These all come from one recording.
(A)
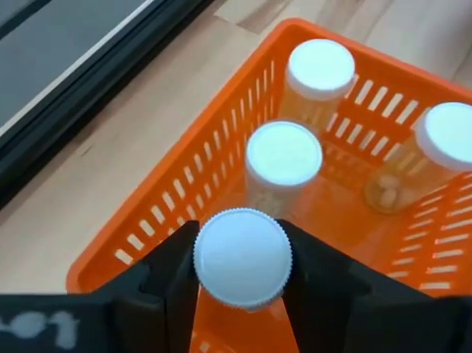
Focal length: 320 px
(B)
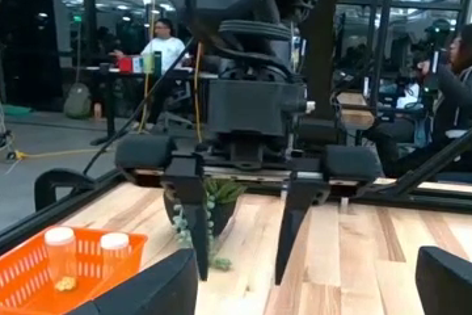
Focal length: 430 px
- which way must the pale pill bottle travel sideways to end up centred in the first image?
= left
